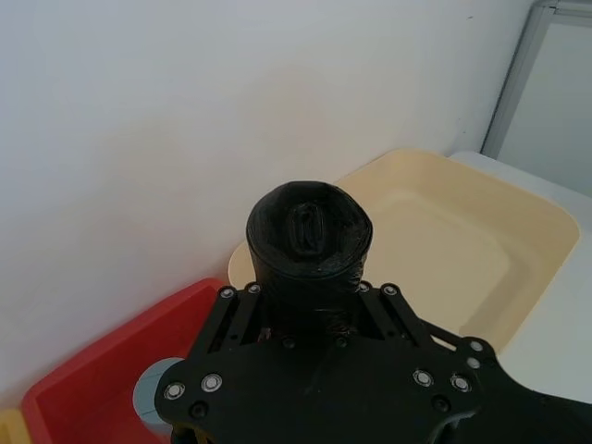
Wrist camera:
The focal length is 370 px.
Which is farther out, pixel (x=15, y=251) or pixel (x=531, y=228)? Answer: Pixel (x=531, y=228)
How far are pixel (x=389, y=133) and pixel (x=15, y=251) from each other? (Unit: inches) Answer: About 17.1 in
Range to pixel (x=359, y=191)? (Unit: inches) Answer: About 19.7 in
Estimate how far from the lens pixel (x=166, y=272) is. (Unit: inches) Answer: About 13.5 in
